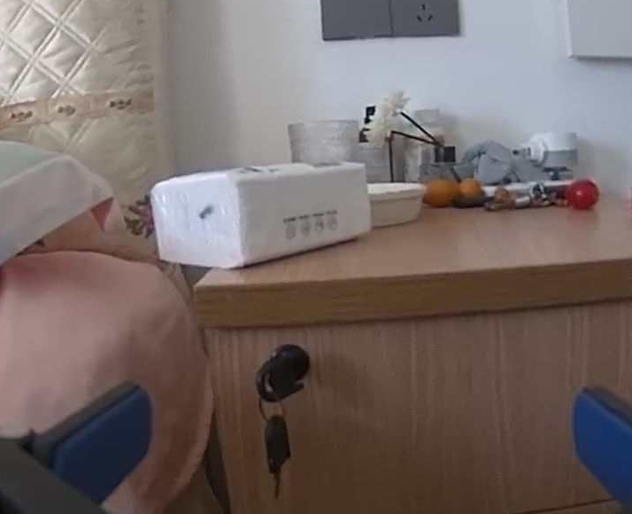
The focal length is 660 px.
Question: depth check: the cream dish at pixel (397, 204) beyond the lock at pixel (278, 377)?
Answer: yes

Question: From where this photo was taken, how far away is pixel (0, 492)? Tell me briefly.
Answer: The image puts pixel (0, 492) at a depth of 7.8 cm.

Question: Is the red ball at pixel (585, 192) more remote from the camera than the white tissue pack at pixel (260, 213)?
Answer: yes

